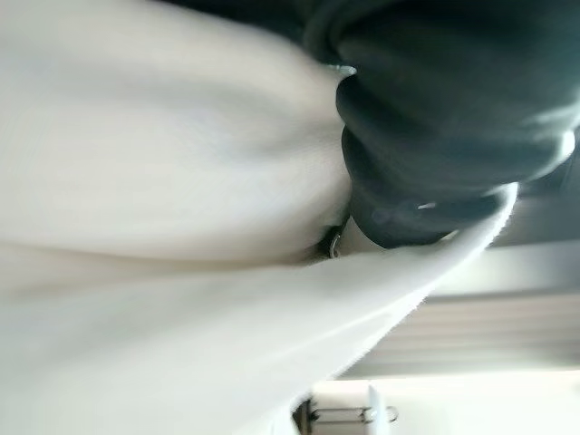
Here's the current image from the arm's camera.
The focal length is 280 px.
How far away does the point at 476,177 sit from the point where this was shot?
53 millimeters

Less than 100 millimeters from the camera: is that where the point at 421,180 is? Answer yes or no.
yes

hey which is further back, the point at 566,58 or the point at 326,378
the point at 326,378

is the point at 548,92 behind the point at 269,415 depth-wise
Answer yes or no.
no

